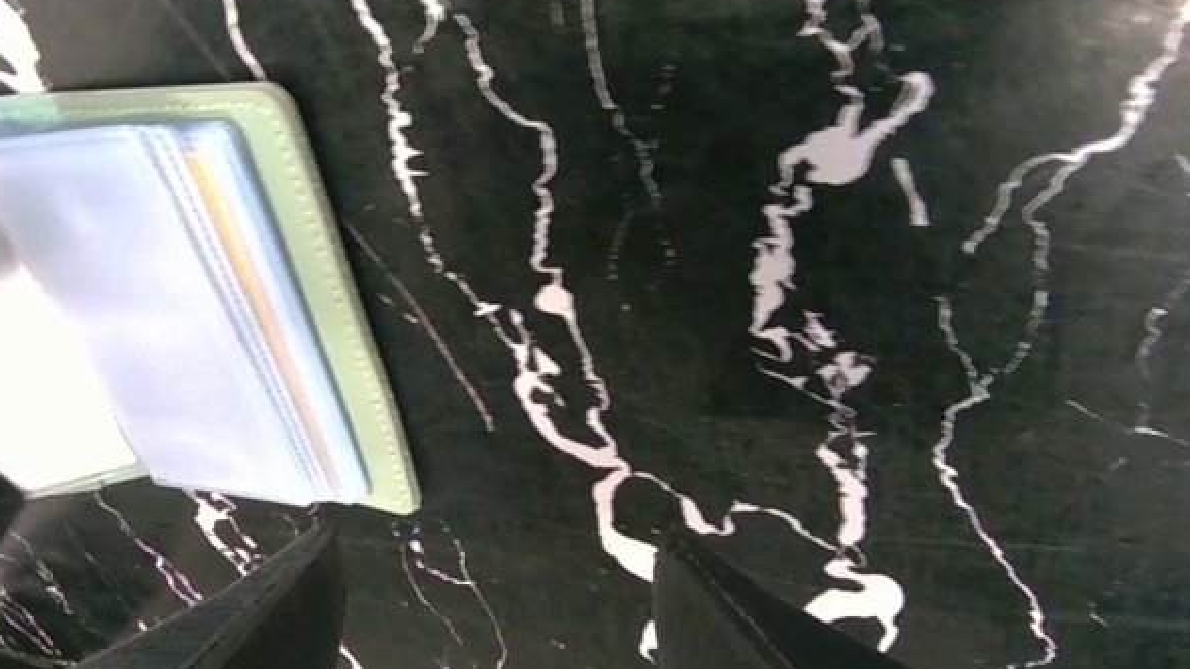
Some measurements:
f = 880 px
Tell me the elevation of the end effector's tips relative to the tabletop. 4.4cm.
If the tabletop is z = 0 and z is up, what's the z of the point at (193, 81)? 0.0cm.
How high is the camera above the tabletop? 13.2cm.
